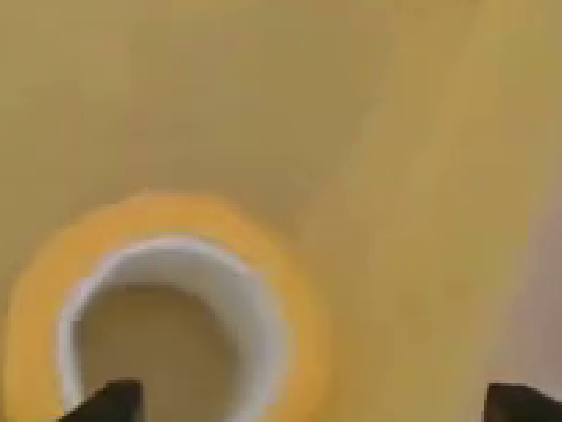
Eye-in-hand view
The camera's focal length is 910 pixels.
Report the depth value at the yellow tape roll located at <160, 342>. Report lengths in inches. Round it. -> I'd estimate 7 inches.
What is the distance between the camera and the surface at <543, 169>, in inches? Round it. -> Somewhere near 9 inches.
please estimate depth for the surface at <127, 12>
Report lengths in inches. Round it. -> 8 inches from the camera.
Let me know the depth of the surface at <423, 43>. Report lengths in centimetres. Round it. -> Looks like 24 centimetres.
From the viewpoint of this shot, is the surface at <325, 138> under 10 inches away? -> Yes
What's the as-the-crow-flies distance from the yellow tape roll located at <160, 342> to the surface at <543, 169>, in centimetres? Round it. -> About 11 centimetres apart.
